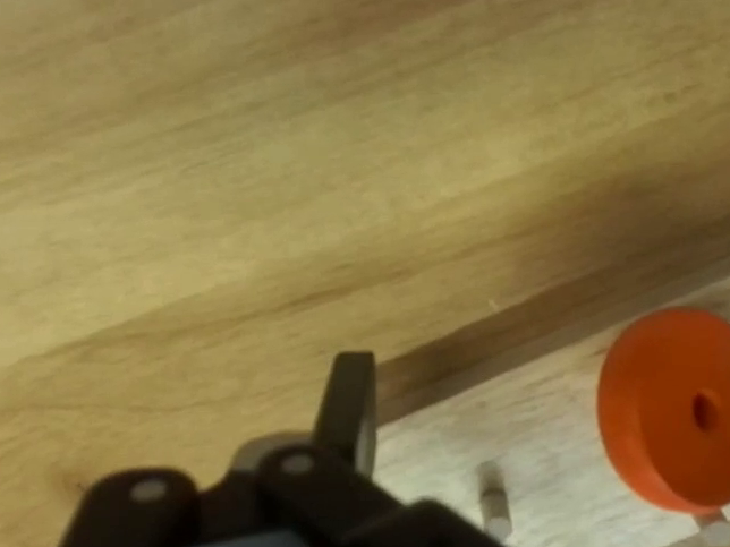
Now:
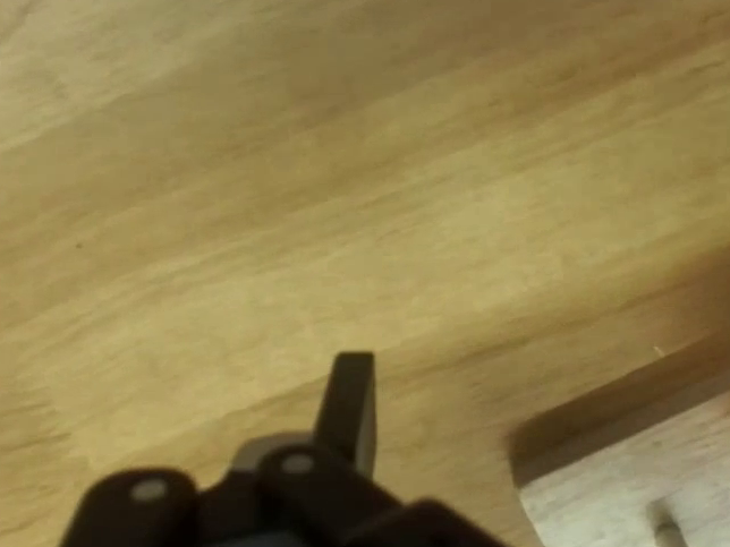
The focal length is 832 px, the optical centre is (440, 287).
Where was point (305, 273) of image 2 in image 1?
[102, 206]
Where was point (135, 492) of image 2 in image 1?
on the gripper
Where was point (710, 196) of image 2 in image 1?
[550, 137]
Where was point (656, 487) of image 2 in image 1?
[481, 451]
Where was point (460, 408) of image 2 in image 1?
[279, 360]
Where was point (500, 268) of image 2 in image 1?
[320, 209]
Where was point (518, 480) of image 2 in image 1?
hidden
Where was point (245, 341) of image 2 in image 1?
[37, 280]
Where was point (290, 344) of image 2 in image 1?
[88, 285]
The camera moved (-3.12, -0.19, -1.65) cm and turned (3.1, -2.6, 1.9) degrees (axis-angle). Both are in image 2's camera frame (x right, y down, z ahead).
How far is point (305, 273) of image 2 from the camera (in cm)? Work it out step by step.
Same point in image 1: (102, 206)
Lens distortion: small
Corrected for the turn = (102, 206) rotated by (-3.1, 2.6, -1.9) degrees = (145, 263)
Disparity in x = 145 − 305 = -160 px
Pixels from centre = 145 − 440 = -295 px
Depth = (focal length × move right − pixels from centre × move ahead) ÷ disparity = (832 × (-3.12) − (-295) × (-1.65)) ÷ (-160) = (-2595.84 − 486.75) ÷ (-160) = -3082.59 ÷ (-160) = 19.3 cm
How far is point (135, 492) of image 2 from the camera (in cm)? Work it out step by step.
Same point in image 1: it moves with the camera, so can't triangulate
Estimated depth ≈ 10.5 cm
